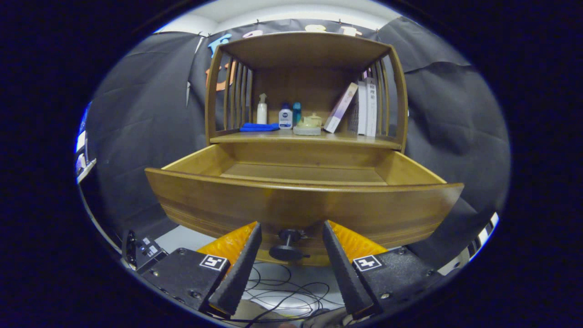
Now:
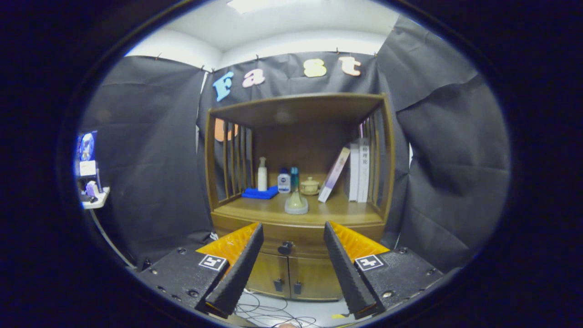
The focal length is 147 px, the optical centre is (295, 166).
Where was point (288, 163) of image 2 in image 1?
[290, 101]
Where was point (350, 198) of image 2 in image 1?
[359, 131]
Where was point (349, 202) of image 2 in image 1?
[357, 135]
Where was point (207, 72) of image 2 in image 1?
[202, 37]
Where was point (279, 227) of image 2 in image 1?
[293, 142]
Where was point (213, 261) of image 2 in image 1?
on the gripper
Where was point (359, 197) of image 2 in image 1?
[368, 128]
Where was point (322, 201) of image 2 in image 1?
[330, 131]
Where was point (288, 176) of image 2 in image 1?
[290, 111]
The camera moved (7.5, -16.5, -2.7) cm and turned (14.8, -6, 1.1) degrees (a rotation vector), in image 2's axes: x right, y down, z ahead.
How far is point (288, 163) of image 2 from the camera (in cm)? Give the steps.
In image 1: (290, 101)
Lens distortion: too large to triangulate
Estimated depth ≈ 71.9 cm
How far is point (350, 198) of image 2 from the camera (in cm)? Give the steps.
In image 1: (359, 131)
Lens distortion: too large to triangulate
Estimated depth ≈ 51.3 cm
